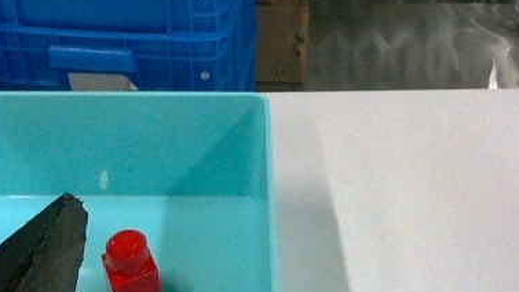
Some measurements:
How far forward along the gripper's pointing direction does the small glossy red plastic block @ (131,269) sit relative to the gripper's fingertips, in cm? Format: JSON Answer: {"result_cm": 16.8}
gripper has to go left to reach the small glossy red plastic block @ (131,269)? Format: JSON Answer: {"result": true}
